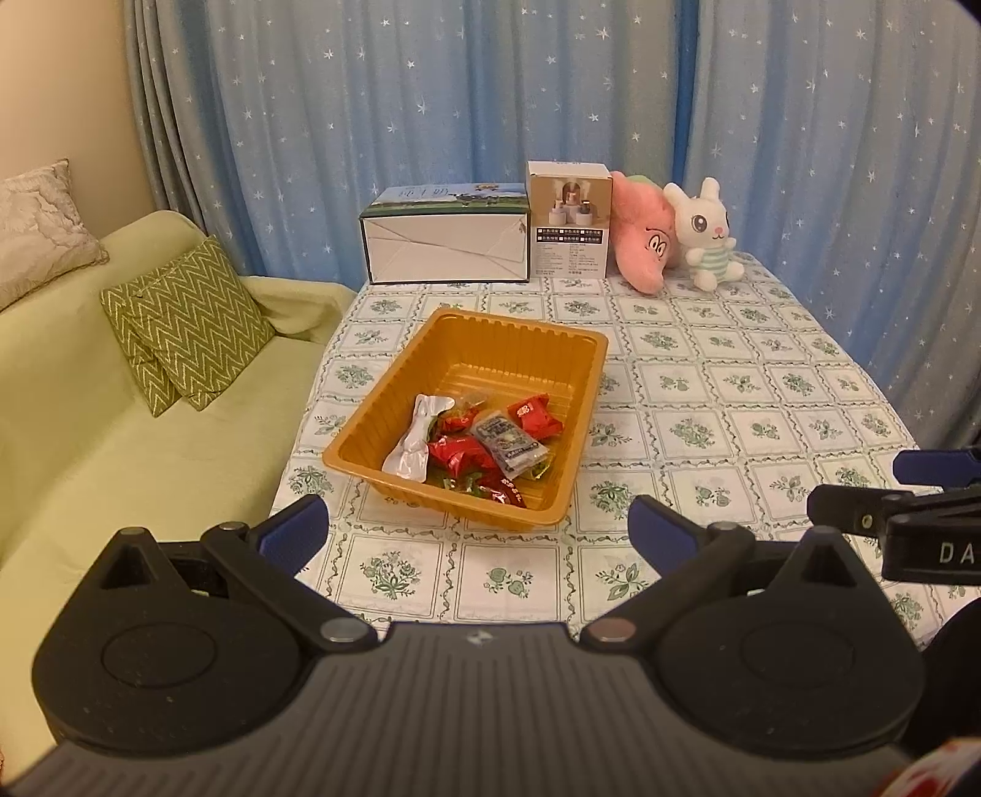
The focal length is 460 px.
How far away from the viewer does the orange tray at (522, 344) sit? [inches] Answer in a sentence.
Along the camera's viewing axis, the orange tray at (522, 344) is 22 in out.
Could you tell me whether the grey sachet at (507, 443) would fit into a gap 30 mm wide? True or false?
false
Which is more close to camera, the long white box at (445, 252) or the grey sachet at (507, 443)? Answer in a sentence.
Between the long white box at (445, 252) and the grey sachet at (507, 443), the one closer to the camera is the grey sachet.
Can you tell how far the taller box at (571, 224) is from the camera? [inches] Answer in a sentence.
From where the picture was taken, the taller box at (571, 224) is about 28 in away.
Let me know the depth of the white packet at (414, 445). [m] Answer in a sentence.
The estimated depth of the white packet at (414, 445) from the camera is 0.45 m.
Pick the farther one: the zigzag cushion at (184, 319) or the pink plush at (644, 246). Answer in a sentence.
Measured from the camera, the farther of the zigzag cushion at (184, 319) and the pink plush at (644, 246) is the zigzag cushion.
